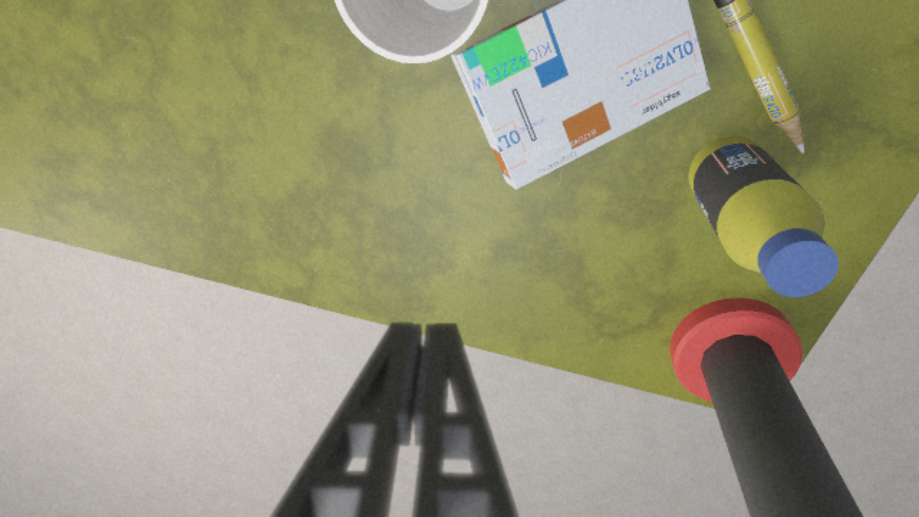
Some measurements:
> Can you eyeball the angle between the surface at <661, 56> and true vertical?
roughly 68 deg
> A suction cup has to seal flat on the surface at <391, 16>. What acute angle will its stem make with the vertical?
roughly 84 deg
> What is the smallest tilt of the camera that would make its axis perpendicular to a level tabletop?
roughly 31 deg
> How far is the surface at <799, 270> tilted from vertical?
roughly 90 deg
